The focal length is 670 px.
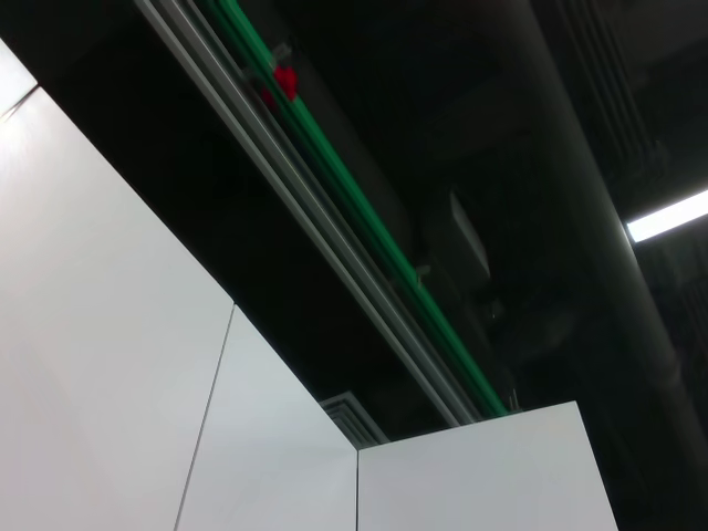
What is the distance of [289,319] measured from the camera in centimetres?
312.5

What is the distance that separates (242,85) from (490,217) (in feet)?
4.449

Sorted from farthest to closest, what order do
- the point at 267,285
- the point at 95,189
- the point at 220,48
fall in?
1. the point at 267,285
2. the point at 220,48
3. the point at 95,189

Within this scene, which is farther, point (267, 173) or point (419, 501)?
point (267, 173)

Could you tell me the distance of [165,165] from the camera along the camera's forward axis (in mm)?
2692

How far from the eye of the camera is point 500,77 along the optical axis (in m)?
2.689

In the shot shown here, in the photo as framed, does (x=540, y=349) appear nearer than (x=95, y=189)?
No

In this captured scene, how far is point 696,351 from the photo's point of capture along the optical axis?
378.3 cm

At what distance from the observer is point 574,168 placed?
2905mm

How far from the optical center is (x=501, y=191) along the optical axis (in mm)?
2995

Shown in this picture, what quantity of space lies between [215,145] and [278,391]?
175.0 cm

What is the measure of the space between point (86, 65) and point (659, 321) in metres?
2.918

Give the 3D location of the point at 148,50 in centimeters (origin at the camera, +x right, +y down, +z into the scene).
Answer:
(-70.7, -78.2, 243.2)

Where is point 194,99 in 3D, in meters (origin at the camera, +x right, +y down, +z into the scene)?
(-0.570, -0.634, 2.532)

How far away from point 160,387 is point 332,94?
6.838 feet

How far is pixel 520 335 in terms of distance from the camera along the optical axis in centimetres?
348.1

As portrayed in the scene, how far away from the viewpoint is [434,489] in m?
1.149

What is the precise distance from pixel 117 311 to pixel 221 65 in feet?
5.004

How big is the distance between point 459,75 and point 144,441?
2268 millimetres

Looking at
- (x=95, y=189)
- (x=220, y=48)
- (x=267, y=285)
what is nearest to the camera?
(x=95, y=189)

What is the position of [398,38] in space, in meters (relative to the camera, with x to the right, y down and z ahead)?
(0.200, -0.886, 2.602)

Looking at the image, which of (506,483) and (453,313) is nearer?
(506,483)

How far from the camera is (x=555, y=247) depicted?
10.395 ft
